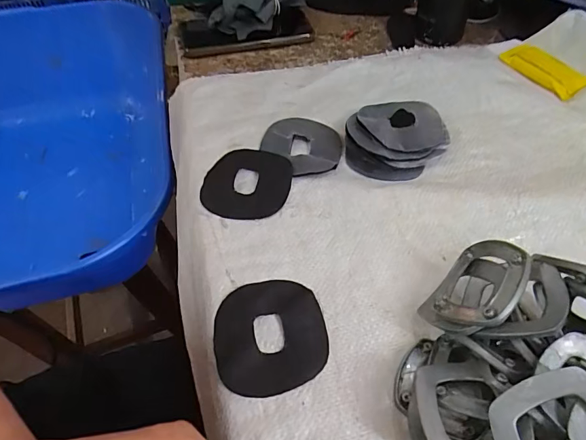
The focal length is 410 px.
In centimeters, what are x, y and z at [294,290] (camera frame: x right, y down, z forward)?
(0.1, 5.4, 30.7)

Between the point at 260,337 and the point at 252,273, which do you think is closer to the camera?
the point at 260,337

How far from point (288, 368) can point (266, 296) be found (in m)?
0.06

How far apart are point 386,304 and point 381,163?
14.1 centimetres

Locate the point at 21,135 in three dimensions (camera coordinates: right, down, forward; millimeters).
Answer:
(-530, -164, 858)

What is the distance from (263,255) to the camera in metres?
0.33

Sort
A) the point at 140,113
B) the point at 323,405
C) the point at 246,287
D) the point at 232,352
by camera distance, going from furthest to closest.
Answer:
the point at 140,113, the point at 246,287, the point at 232,352, the point at 323,405

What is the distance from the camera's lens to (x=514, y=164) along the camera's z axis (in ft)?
1.25

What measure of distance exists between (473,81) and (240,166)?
286 mm

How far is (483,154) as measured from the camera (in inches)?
15.54

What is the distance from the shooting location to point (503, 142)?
0.40 metres

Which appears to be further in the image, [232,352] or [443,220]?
[443,220]

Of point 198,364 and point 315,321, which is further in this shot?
point 198,364

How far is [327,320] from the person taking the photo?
0.948 ft

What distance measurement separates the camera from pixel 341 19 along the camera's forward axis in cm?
58.7

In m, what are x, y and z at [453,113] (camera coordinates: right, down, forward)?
(0.175, -0.115, 0.435)

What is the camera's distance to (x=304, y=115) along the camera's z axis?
437mm

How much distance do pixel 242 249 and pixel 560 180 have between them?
28.6cm

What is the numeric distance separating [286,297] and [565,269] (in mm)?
185

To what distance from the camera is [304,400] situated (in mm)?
255

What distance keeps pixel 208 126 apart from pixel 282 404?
28.3 centimetres

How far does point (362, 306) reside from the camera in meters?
0.30

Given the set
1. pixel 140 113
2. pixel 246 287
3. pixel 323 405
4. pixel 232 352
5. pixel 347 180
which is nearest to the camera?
pixel 323 405
